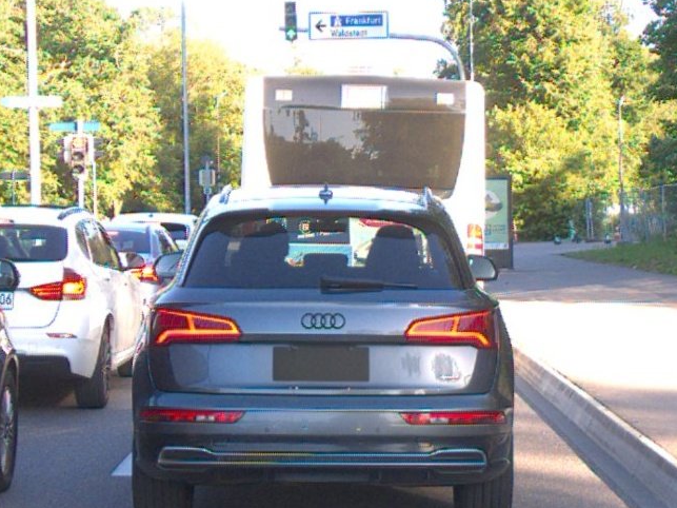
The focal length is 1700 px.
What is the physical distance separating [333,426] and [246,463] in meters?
0.42

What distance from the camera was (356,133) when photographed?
56.4 feet

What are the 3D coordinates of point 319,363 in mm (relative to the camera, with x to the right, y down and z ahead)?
(-84, 464, 7669)

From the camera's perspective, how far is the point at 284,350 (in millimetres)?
7675

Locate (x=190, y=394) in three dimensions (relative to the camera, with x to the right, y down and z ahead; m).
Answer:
(-0.67, 0.61, 7.74)

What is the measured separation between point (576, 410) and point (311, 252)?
19.8 feet

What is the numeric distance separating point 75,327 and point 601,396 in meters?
4.02

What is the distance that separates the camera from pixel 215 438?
7.64m

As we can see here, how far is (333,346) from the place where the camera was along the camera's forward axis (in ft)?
25.3

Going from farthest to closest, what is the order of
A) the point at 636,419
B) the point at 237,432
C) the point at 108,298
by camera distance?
1. the point at 108,298
2. the point at 636,419
3. the point at 237,432

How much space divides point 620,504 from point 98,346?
206 inches

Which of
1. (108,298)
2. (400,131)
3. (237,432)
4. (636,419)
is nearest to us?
(237,432)

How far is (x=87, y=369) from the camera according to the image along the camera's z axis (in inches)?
517

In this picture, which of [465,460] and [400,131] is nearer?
[465,460]

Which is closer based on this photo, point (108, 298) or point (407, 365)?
point (407, 365)

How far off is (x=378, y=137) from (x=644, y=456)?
7303 mm

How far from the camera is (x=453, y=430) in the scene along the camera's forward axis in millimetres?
7638

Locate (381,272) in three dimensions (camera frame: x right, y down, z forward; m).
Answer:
(0.20, 0.08, 7.79)

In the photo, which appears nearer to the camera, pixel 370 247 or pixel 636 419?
pixel 370 247

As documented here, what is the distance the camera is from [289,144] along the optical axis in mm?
17188

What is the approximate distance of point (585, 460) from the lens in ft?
35.4

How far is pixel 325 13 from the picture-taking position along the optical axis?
36.7 metres

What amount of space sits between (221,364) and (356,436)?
0.69m
